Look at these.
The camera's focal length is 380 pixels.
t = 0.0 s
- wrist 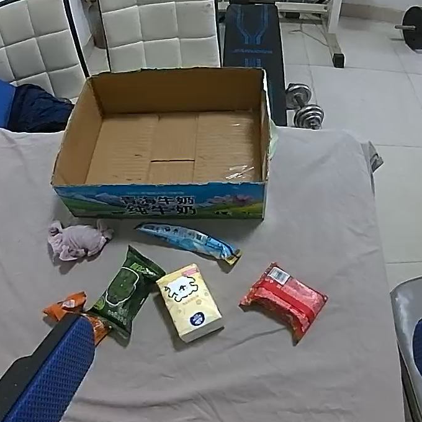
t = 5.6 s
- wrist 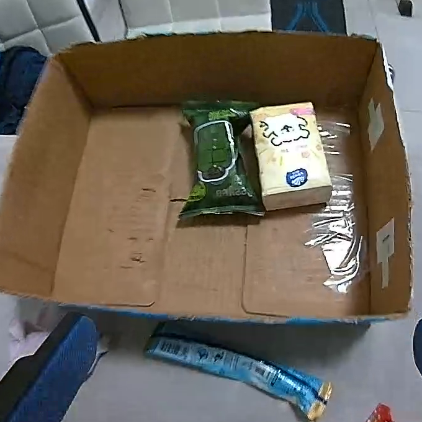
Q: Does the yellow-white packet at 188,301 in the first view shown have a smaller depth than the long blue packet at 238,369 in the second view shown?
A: No.
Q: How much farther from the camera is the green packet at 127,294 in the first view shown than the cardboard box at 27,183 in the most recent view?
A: 189 mm.
